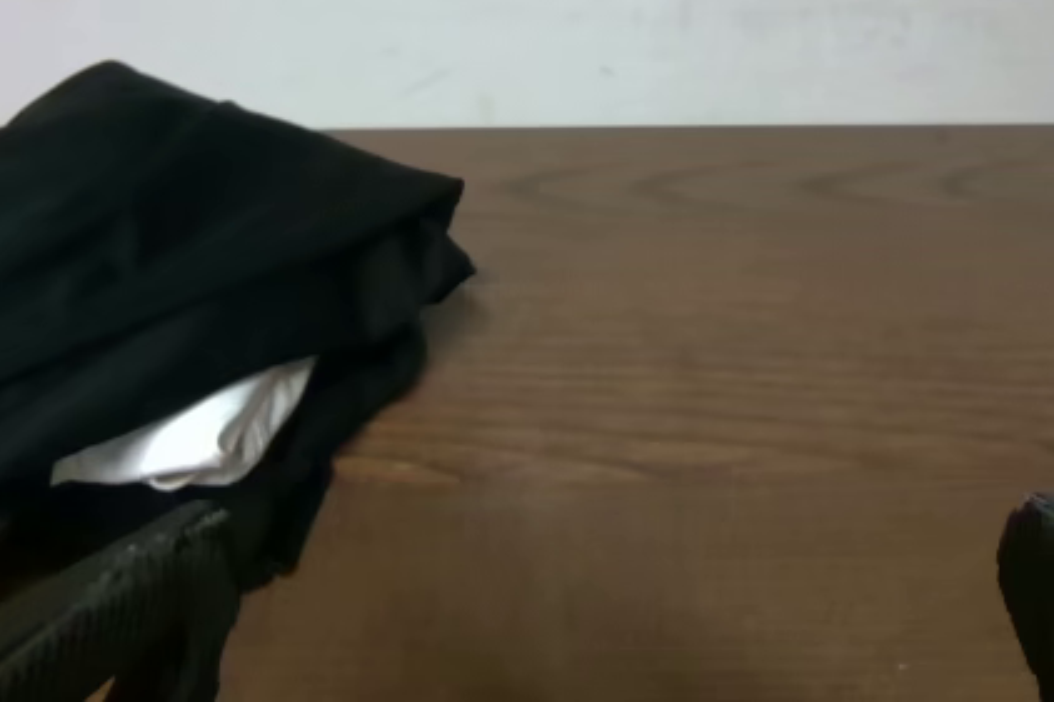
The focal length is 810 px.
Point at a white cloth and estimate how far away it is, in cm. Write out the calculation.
Pixel: (201, 448)
Edge pixels: (179, 412), (212, 485)
Apparent size = sqrt((212 - 179)^2 + (485 - 412)^2) = 80 px
Real size ≈ 2.5 cm
Depth = focal length * real size / apparent size = 810 * 2.5 / 80 = 25.3 cm
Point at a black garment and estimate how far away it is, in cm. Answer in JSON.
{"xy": [96, 256], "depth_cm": 27.3}
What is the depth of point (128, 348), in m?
0.242
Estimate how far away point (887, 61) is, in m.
0.594
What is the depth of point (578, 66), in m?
0.592
